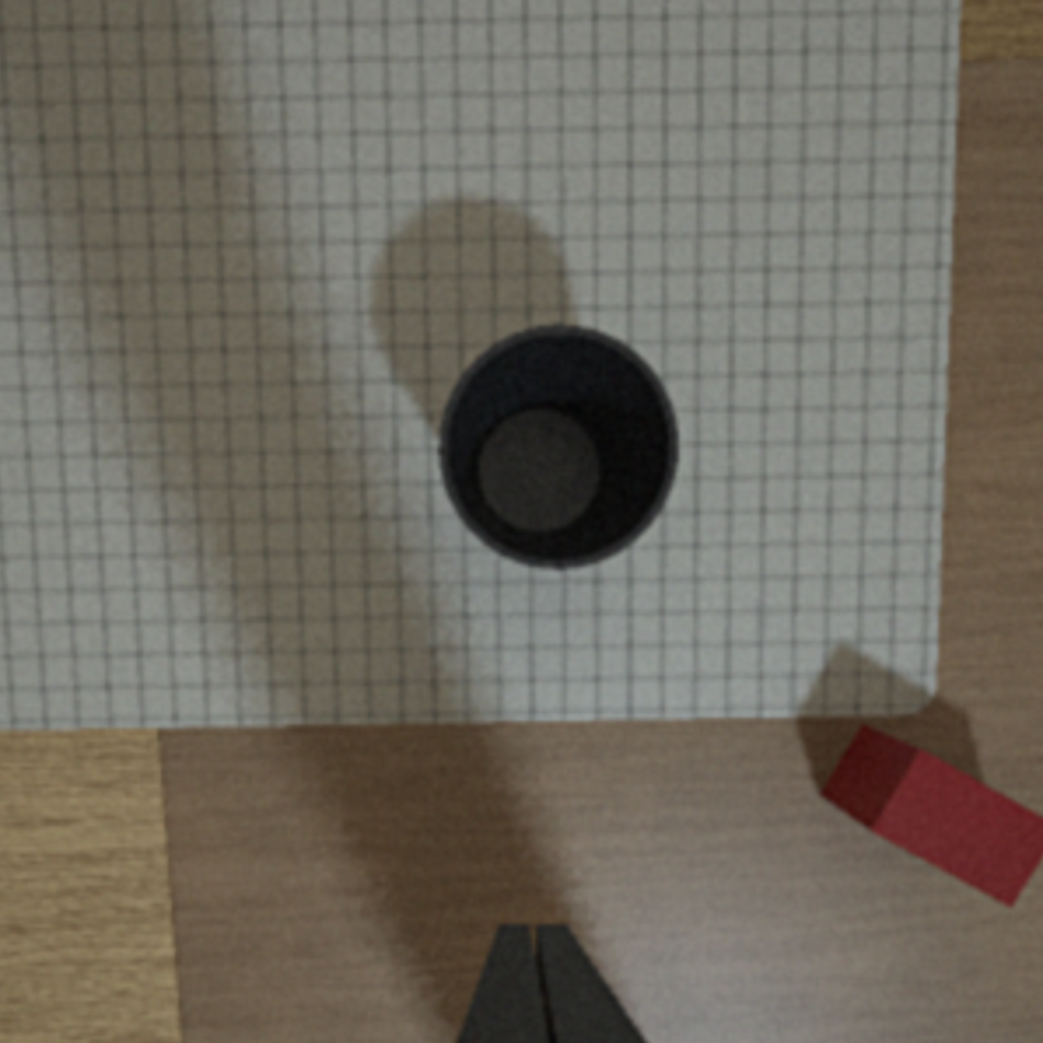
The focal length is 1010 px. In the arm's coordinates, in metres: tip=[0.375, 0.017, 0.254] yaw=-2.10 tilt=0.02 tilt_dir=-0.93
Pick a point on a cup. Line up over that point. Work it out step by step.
Cup: at (558, 446)
Going straight down, the gripper lands at: (490, 699)
Offset right in the picture ≈ 0.026 m
Offset up in the picture ≈ 0.109 m
Picture right, in the arm's axes = (cos(yaw), sin(yaw)) = (cos(-2.10), sin(-2.10)) = (-0.505, -0.863)
Picture up, in the arm's axes = (-sin(yaw), cos(yaw)) = (0.863, -0.505)
Move = offset right × picture right + offset up × picture up = 0.026 × (-0.505, -0.863) + 0.109 × (0.863, -0.505) = (0.081, -0.077) m
Goal = tip + move = (0.375, 0.017) + (0.081, -0.077) = (0.456, -0.060) m
Distance to move = √(0.081² + (-0.077)²) = 0.112 m
Lined up already (within 0.02 m)? 0.112 ≥ 0.02, so no
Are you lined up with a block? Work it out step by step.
Block: at (939, 813)
Going straight down, the gripper lands at: (490, 699)
Offset right in the picture ≈ 0.173 m
Offset up in the picture ≈ -0.033 m
Picture right, in the arm's axes = (cos(yaw), sin(yaw)) = (cos(-2.10), sin(-2.10)) = (-0.505, -0.863)
Picture up, in the arm's axes = (-sin(yaw), cos(yaw)) = (0.863, -0.505)
Move = offset right × picture right + offset up × picture up = 0.173 × (-0.505, -0.863) + (-0.033) × (0.863, -0.505) = (-0.116, -0.133) m
Goal = tip + move = (0.375, 0.017) + (-0.116, -0.133) = (0.259, -0.116) m
Distance to move = √((-0.116)² + (-0.133)²) = 0.176 m
Lined up (within 0.02 m)? 0.176 ≥ 0.02, so no
